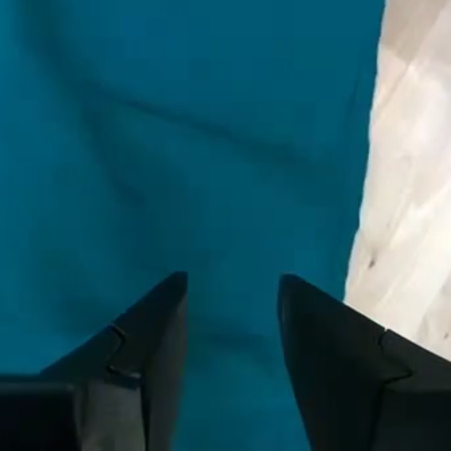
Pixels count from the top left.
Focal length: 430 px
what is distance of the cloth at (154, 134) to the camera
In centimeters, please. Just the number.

23.3

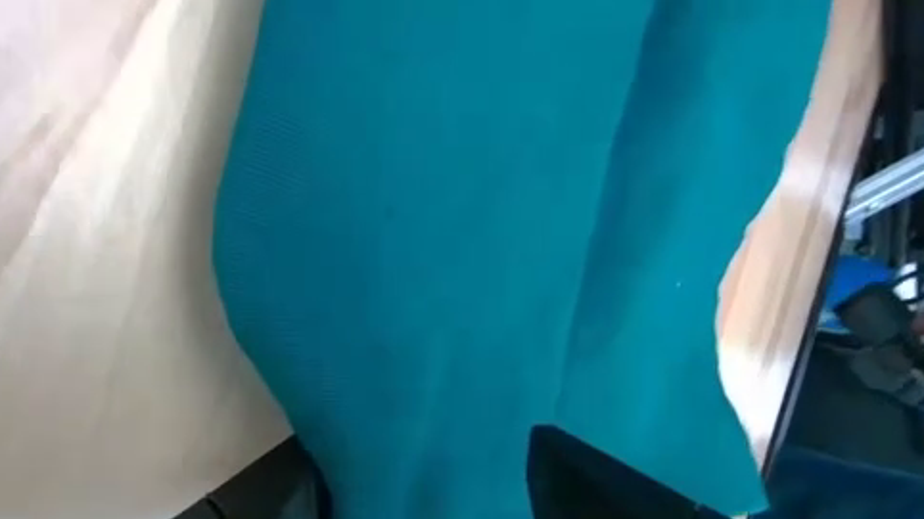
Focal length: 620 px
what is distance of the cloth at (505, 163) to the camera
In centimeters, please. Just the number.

13.3

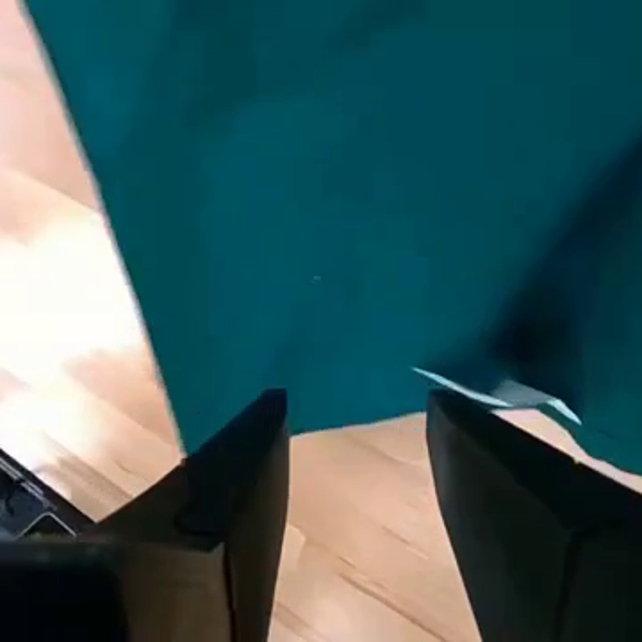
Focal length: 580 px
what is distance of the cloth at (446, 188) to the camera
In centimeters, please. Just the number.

15.3

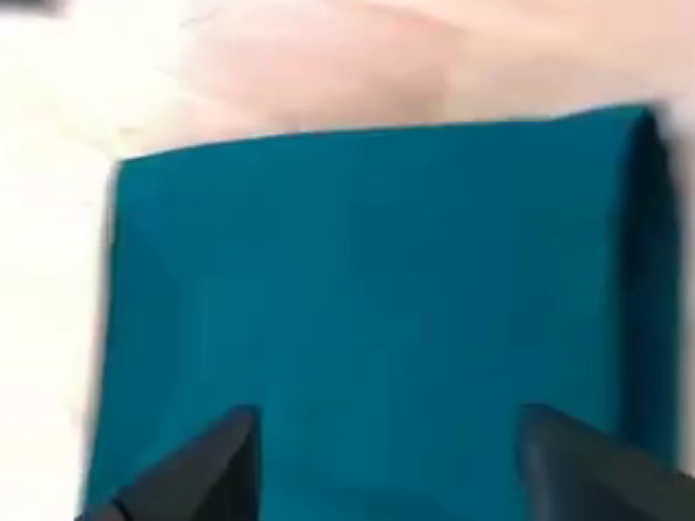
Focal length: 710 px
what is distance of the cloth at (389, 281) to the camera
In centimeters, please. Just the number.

21.6

